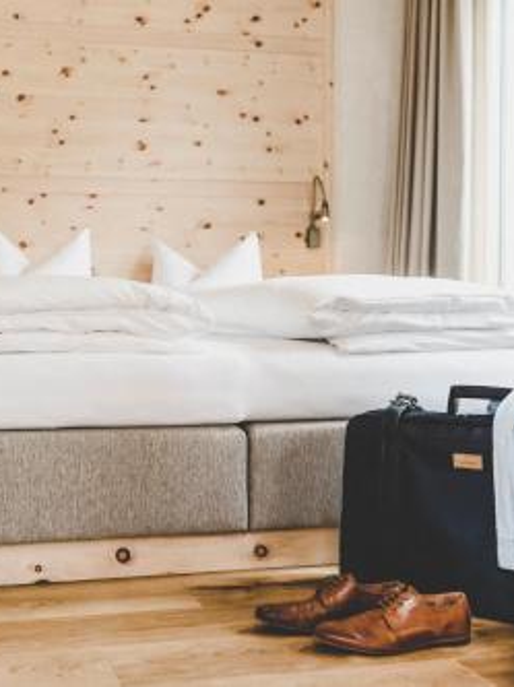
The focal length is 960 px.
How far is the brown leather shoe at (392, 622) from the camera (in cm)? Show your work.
Opposite edges: (315, 636), (470, 612)
Actual size across the line of sight ≈ 29.2 cm
Size in pixels = sqrt((470 - 315)^2 + (636 - 612)^2) = 157 px
Distance from the camera = focal length * actual size / size in pixels = 960 * 29.2 / 157 = 178.5 cm
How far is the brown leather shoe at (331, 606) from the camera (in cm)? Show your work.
Opposite edges: (269, 630), (397, 581)
Actual size across the line of sight ≈ 27.0 cm
Size in pixels = sqrt((397 - 269)^2 + (630 - 581)^2) = 137 px
Distance from the camera = focal length * actual size / size in pixels = 960 * 27.0 / 137 = 189.2 cm
